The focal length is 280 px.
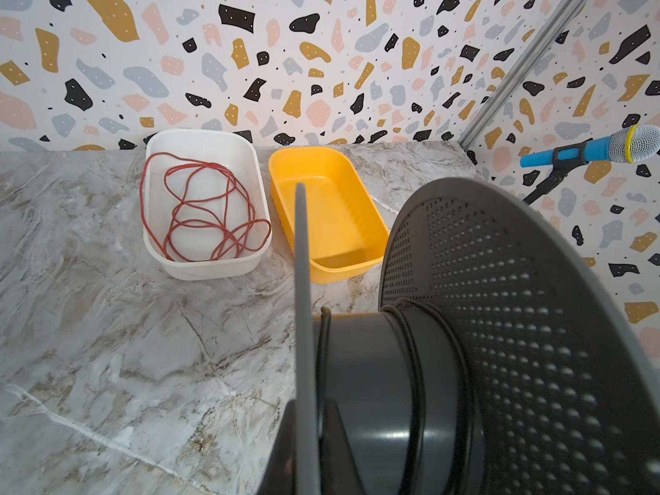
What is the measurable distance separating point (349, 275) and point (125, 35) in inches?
17.66

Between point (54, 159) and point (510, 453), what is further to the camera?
point (54, 159)

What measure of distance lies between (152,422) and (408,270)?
0.33 m

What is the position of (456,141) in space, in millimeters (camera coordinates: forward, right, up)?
(876, 380, 297)

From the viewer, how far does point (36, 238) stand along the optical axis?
35.5cm

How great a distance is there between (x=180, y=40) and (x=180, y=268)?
0.32 metres

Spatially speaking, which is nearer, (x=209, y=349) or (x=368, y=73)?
(x=209, y=349)

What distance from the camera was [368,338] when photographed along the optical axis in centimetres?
11.8

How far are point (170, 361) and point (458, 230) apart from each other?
361mm

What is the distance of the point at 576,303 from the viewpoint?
0.07m

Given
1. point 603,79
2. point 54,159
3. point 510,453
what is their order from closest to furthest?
point 510,453 → point 54,159 → point 603,79

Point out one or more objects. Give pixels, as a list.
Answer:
- black cord (325, 342)

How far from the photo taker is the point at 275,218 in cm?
49.4

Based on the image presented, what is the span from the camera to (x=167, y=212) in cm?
42.5

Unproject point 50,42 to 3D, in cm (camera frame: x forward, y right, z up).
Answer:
(35.1, -35.9, 24.7)

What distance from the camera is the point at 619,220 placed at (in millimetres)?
624

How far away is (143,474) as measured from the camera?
0.27 m

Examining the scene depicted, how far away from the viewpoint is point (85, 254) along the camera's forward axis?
365mm
